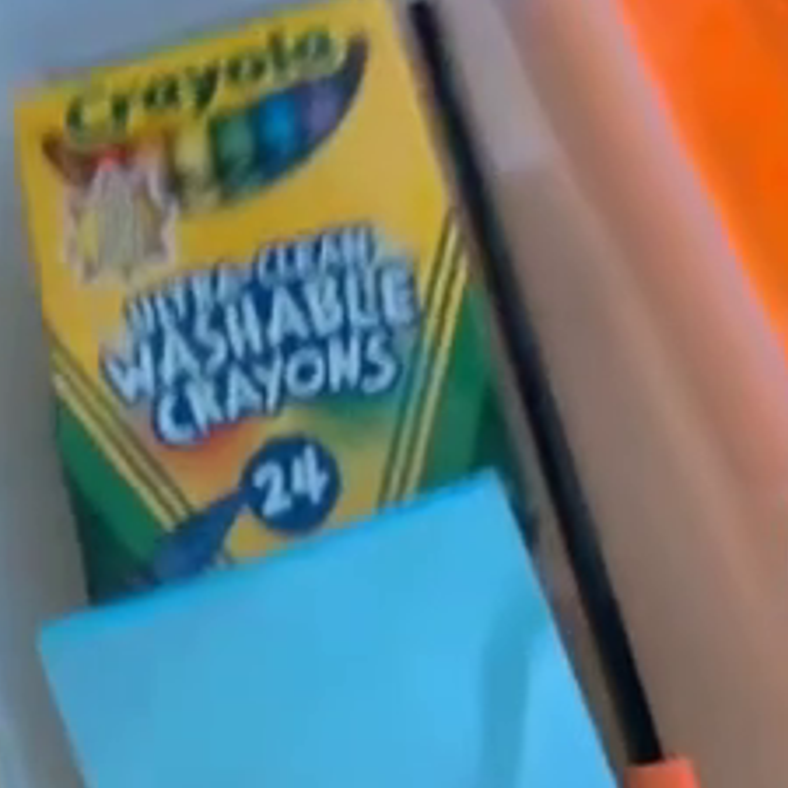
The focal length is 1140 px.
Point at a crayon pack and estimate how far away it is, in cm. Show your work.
Location: (250, 281)
Edges: (48, 349), (464, 225)
Apparent span = sqrt((464 - 48)**2 + (349 - 225)**2) = 434 px
Physical span ~ 7.2 cm
Depth = focal length * physical span / apparent span = 1140 * 7.2 / 434 = 18.9 cm
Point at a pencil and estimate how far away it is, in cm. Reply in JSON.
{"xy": [555, 453], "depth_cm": 19.6}
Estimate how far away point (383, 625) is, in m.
0.166
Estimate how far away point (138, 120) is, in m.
0.200
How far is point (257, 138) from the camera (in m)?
0.194
